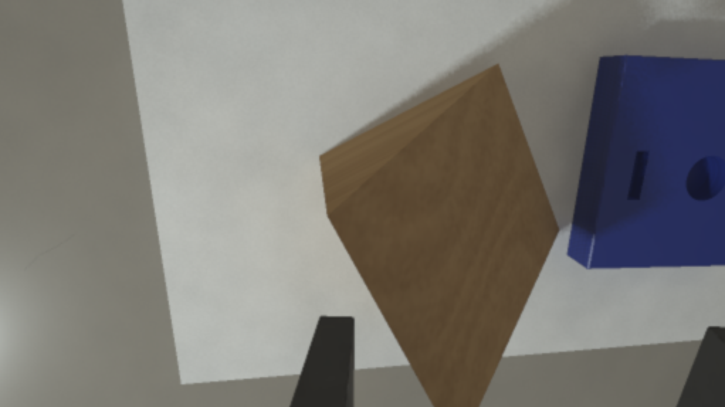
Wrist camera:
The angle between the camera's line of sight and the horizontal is 74°.
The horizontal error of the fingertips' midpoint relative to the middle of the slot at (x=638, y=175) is 8 cm.
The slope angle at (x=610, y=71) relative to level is 90°.
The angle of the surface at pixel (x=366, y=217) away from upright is 43°.
